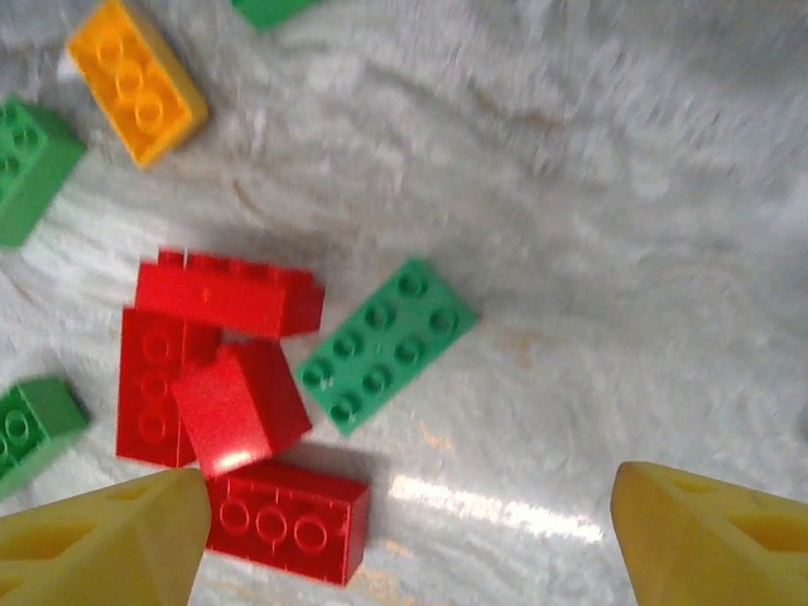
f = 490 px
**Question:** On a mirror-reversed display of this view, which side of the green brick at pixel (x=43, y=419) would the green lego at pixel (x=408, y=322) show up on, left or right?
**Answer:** Left.

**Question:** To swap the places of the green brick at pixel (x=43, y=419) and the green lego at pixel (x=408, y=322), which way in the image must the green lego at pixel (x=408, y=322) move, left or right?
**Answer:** Left.

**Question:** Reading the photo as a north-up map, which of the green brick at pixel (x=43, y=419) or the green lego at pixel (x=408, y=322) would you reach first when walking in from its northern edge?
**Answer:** The green lego.

